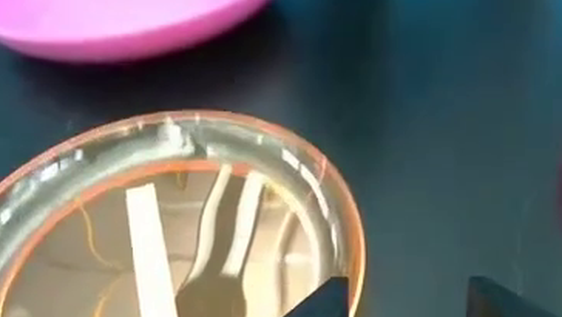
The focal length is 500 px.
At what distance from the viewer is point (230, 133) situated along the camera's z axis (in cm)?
25.7

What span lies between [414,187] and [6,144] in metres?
0.201

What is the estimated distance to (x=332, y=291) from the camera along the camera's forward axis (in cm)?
9.3

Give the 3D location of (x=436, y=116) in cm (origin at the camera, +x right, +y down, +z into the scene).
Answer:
(8.1, -2.2, 25.5)

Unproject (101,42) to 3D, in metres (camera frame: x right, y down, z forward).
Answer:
(-0.091, -0.059, 0.282)

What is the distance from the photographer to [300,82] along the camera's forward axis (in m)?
0.285

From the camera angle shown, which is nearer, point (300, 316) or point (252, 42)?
point (300, 316)

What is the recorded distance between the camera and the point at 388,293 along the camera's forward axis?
18.7 cm

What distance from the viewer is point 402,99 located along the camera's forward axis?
10.50 inches

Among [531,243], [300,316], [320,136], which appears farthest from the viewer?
[320,136]

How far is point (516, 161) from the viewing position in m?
0.227

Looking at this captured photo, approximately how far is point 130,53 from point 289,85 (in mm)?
87

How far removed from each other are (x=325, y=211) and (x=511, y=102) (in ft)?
0.407

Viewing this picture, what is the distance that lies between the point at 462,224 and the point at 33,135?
0.216 metres

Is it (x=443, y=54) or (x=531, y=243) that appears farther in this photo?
(x=443, y=54)

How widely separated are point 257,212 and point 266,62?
0.112 m

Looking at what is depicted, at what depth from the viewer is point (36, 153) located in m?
0.264

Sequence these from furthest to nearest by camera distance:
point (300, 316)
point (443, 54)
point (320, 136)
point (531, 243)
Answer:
1. point (443, 54)
2. point (320, 136)
3. point (531, 243)
4. point (300, 316)

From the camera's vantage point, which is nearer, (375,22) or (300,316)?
(300,316)

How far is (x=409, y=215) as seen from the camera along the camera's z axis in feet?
0.695

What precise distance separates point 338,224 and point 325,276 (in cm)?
2.6

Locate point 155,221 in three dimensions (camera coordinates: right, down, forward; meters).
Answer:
(-0.053, 0.028, 0.224)

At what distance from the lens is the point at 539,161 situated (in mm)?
226
